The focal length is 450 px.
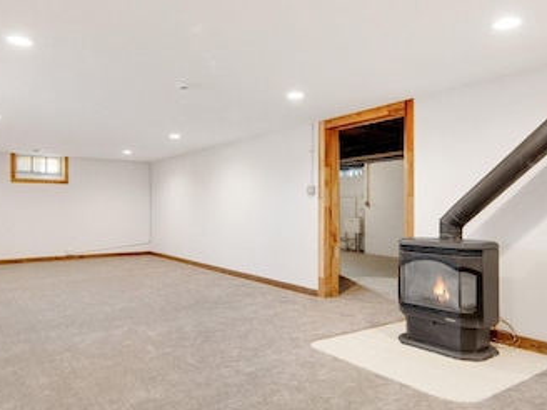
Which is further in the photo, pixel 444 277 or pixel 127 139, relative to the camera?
pixel 127 139

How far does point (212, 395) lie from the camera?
2700 millimetres

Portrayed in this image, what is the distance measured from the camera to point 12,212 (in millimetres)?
8661

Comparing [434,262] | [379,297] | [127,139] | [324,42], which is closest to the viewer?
[324,42]

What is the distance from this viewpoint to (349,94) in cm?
431

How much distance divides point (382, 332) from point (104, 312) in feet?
9.43

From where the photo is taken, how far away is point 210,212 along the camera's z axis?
7.93m

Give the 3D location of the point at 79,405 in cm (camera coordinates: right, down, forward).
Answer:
(-111, 114, 257)

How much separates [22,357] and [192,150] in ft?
17.9

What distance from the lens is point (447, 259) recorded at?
11.2 feet

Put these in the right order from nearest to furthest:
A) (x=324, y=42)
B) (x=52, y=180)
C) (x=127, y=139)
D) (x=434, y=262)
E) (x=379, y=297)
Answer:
(x=324, y=42) → (x=434, y=262) → (x=379, y=297) → (x=127, y=139) → (x=52, y=180)

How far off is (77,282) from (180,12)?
5229 millimetres

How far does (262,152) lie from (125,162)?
15.1 ft

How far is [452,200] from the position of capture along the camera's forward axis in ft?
13.4

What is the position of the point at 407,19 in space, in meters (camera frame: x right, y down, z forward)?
(0.79, -1.09, 2.60)

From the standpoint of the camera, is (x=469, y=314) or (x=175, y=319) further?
(x=175, y=319)

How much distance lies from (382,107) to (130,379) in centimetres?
357

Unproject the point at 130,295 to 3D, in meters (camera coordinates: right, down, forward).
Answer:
(-1.80, 1.14, 5.64)

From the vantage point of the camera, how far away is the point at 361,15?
8.37ft

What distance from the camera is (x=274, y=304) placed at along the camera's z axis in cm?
520

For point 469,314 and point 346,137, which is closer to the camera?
point 469,314

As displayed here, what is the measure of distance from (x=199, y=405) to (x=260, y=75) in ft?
8.23

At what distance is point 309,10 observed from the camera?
2481 millimetres
